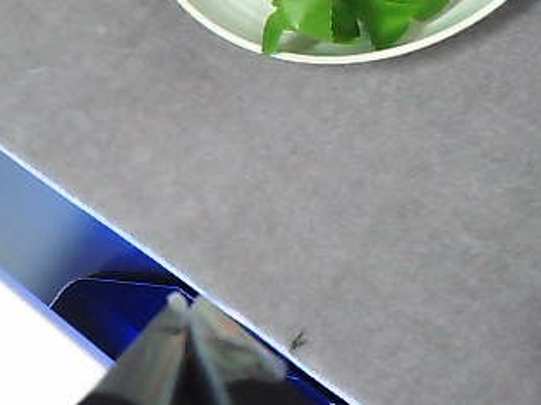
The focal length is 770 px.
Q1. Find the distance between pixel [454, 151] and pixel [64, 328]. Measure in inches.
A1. Approximately 7.9 in.

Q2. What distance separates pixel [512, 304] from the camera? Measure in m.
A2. Approximately 0.322 m.

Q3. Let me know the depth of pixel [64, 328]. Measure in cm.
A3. Approximately 37.6 cm.

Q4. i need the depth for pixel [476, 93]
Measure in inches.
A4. Approximately 13.4 in.

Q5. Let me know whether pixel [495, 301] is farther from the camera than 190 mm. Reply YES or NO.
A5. YES.

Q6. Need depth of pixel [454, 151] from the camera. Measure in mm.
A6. Approximately 337 mm.

